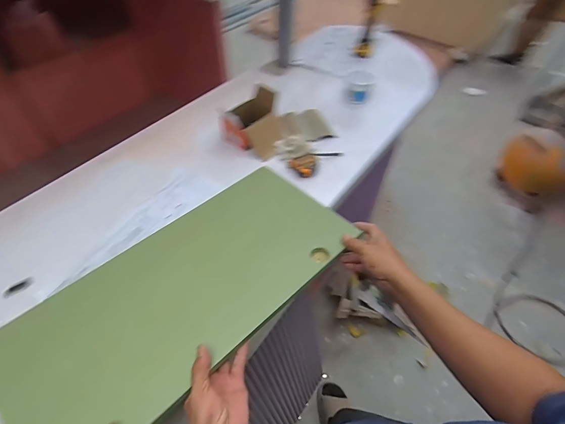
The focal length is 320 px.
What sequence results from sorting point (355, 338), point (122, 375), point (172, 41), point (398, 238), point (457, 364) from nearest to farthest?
point (457, 364) → point (122, 375) → point (355, 338) → point (398, 238) → point (172, 41)

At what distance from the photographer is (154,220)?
2.483ft

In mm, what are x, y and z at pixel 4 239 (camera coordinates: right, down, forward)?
(-582, 57, 676)

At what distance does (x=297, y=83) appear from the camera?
1.160m

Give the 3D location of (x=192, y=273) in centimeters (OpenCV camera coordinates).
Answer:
(-22.0, 15.1, 79.4)

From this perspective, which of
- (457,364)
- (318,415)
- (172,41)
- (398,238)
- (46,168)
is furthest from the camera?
(46,168)

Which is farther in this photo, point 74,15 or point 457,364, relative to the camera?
point 74,15

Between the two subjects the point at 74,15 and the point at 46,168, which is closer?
the point at 74,15

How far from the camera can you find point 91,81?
2.217 m

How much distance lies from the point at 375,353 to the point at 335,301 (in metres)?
0.276

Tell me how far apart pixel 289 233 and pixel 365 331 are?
88.5 cm

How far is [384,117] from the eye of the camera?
39.59 inches

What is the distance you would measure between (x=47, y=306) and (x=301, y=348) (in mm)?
947

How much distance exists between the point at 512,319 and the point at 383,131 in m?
1.191

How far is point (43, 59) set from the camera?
190.4cm

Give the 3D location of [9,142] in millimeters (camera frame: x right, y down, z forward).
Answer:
(-1681, -430, 1993)

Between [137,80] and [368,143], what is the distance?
2046mm

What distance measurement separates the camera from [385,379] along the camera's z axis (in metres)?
1.354

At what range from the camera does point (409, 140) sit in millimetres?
1707

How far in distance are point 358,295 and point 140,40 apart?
2.027 m

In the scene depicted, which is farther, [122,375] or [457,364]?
[122,375]

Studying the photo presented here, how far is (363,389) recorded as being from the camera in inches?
52.29

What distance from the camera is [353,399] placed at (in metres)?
1.275
